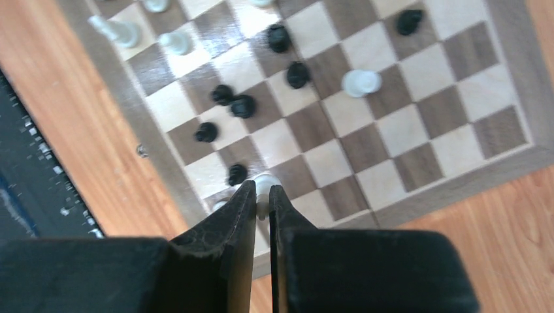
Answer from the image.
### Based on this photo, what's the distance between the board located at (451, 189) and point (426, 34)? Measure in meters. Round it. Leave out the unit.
0.11

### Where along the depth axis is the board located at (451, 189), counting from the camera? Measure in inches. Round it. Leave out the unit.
8

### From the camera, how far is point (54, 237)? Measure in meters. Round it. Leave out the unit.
0.28

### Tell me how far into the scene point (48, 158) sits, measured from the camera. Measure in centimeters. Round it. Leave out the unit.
26

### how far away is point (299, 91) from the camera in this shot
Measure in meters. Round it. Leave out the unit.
0.20

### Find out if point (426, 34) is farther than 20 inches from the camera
no

